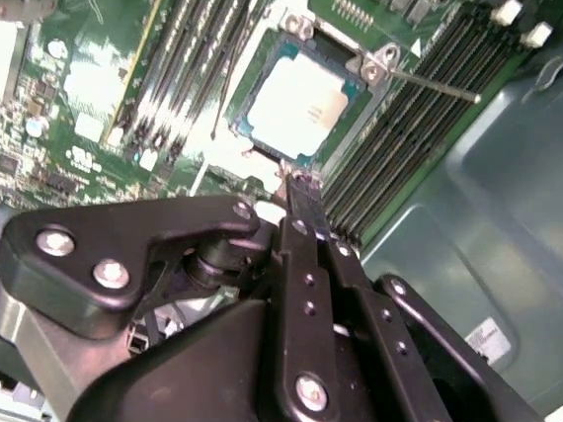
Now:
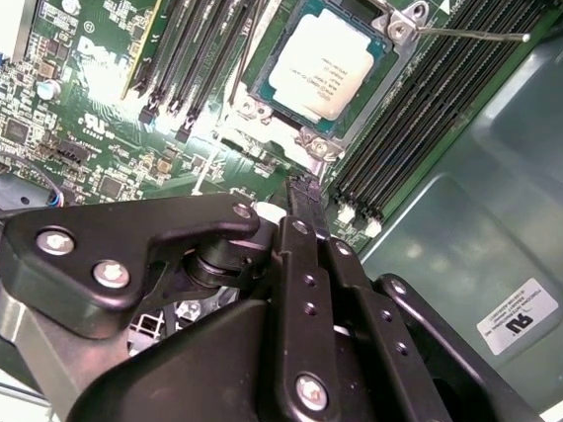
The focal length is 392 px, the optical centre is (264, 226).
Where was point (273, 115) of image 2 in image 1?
[253, 149]
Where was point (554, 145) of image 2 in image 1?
[516, 186]
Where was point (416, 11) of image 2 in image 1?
[388, 53]
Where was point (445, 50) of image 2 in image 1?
[417, 90]
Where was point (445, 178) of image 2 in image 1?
[420, 209]
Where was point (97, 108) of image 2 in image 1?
[84, 142]
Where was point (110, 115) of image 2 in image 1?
[96, 149]
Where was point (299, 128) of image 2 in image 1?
[279, 162]
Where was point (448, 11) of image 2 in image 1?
[419, 53]
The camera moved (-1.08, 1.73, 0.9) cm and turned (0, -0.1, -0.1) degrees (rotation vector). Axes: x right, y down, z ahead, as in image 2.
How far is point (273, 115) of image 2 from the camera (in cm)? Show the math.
In image 1: (253, 149)
Lens distortion: small
Corrected for the turn = (253, 149) rotated by (0, 0.1, 0.1) degrees = (254, 149)
Disparity in y = 149 - 115 = 34 px
Pixels from centre = 149 - 226 = -77 px
Depth = (focal length · move down - pixels from centre · move ahead) / disparity = (392 · 1.73 - (-77) · 0.9) / 34 = (678.16 - (-69.3)) / 34 = 747.46 / 34 = 22.0 cm
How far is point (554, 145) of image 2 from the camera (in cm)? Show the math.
In image 1: (516, 186)
Lens distortion: small
Corrected for the turn = (516, 186) rotated by (0, 0.1, 0.1) degrees = (517, 186)
Disparity in y = 186 - 145 = 41 px
Pixels from centre = 186 - 226 = -40 px
Depth = (focal length · move down - pixels from centre · move ahead) / disparity = (392 · 1.73 - (-40) · 0.9) / 41 = (678.16 - (-36)) / 41 = 714.16 / 41 = 17.4 cm
